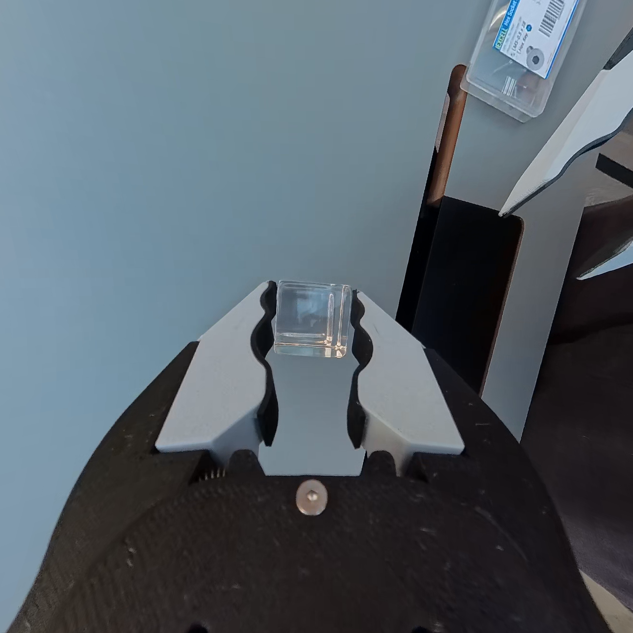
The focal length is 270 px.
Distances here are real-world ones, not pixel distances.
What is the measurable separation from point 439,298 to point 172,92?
30.1cm

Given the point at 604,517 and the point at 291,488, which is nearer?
the point at 291,488

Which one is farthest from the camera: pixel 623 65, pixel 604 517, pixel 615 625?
pixel 615 625

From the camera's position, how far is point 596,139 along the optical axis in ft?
0.396

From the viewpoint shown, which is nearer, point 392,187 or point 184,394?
point 184,394

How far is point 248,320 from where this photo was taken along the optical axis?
4.16 inches

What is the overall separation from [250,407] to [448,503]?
0.159ft

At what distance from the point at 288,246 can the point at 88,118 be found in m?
0.186

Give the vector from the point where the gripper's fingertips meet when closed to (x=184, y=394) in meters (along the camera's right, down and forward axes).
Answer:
(-0.037, 0.036, -0.078)

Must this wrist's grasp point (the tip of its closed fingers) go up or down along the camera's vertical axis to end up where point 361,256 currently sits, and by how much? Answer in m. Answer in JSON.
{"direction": "up", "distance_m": 0.043}

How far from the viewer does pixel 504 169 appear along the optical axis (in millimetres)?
266

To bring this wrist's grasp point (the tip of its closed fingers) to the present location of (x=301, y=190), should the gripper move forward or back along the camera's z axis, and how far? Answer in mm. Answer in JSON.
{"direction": "forward", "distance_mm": 90}

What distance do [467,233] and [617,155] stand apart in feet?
5.279

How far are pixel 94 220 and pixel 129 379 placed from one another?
13.9cm

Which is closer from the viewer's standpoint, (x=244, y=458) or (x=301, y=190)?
(x=244, y=458)

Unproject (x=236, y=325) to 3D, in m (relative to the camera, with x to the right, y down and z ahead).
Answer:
(-0.031, 0.004, 0.102)

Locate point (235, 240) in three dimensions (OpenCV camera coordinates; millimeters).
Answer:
(-73, -69, 239)

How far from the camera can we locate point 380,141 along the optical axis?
247 mm

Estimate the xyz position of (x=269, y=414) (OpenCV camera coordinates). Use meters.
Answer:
(-0.013, 0.027, 0.072)

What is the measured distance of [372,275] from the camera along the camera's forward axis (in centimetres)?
26.0

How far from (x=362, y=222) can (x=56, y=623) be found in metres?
0.266

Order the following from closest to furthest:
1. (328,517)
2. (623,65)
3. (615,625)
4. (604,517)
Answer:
(328,517)
(623,65)
(604,517)
(615,625)

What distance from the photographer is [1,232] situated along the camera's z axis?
0.213 m

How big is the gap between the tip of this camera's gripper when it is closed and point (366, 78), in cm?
22.3

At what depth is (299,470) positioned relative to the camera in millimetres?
270

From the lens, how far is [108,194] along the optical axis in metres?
0.221

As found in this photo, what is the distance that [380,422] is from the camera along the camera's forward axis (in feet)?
0.223
